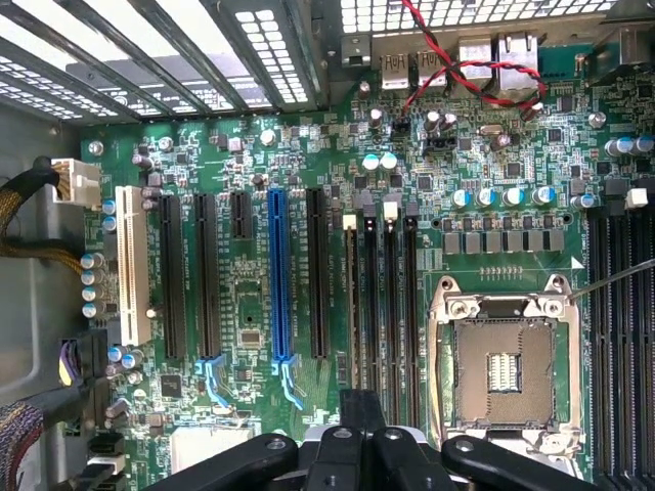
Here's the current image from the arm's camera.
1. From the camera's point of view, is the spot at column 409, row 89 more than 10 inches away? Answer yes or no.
no
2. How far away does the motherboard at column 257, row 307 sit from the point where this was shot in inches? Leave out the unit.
8.8
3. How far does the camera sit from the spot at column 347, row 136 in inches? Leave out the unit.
8.6
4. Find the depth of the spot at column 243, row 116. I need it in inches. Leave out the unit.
8.8
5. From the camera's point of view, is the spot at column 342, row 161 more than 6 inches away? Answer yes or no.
yes
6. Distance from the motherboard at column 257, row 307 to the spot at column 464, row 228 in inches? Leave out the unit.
4.7
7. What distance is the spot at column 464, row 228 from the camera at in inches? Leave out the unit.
8.3
